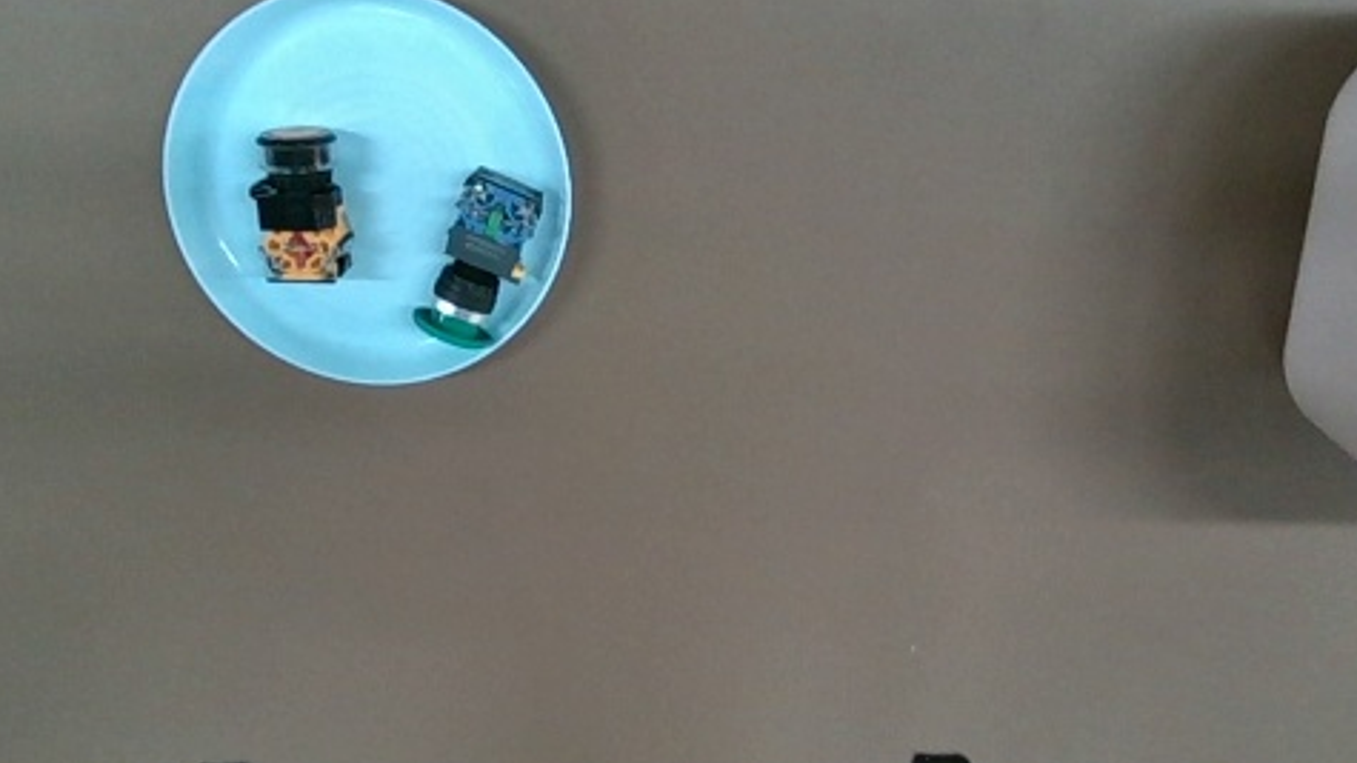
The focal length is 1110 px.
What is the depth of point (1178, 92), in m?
0.51
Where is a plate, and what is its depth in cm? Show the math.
Position in the image: (427, 98)
Edges: (164, 182), (569, 182)
Apparent span = 569 - 164 = 405 px
Real span ≈ 18.5 cm
Distance from the camera = focal length · real span / apparent span = 1110 · 18.5 / 405 = 50.7 cm
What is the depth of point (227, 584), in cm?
58.4
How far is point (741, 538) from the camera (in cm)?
57.8
